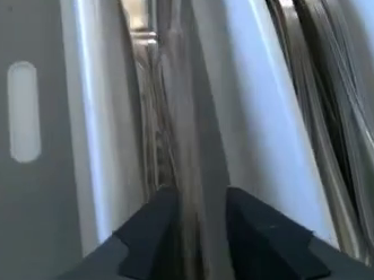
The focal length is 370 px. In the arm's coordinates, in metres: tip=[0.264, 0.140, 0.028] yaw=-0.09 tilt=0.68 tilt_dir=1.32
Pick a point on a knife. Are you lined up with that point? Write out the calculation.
Knife: pixel (145, 58)
Spot straight below the gripper: (195, 207)
Offset right in the picture ≈ -0.018 m
Offset up in the picture ≈ 0.056 m
Picture right, in the arm's axes = (cos(yaw), sin(yaw)) = (cos(-0.09), sin(-0.09)) = (0.996, -0.090)
Picture up, in the arm's axes = (-sin(yaw), cos(yaw)) = (0.090, 0.996)
Move = offset right × picture right + offset up × picture up = -0.018 × (0.996, -0.090) + 0.056 × (0.090, 0.996) = (-0.013, 0.057) m
Target = tip + move = (0.264, 0.140) + (-0.013, 0.057) = (0.251, 0.197) m
Length of the move = √((-0.013)² + 0.057²) = 0.058 m
Lined up (within 0.02 m)? 0.058 ≥ 0.02, so no
